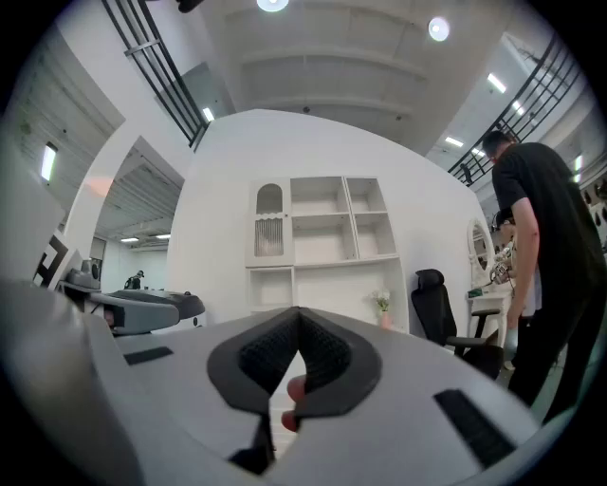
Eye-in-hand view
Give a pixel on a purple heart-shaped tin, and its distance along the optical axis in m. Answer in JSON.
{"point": null, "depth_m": null}
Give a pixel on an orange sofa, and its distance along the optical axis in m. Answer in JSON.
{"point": null, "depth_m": null}
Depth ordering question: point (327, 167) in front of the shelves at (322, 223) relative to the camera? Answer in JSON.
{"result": false}
